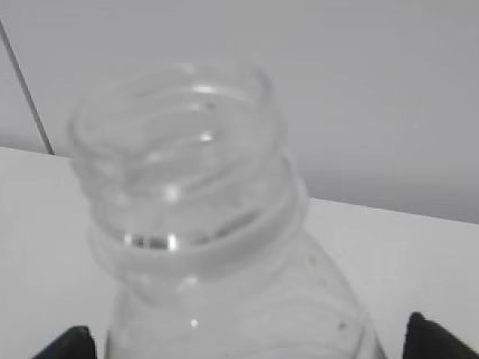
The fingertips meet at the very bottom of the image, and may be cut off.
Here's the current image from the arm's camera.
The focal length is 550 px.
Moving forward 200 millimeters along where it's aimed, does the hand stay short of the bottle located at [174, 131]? Yes.
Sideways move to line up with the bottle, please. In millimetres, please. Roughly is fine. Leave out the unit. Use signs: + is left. 49
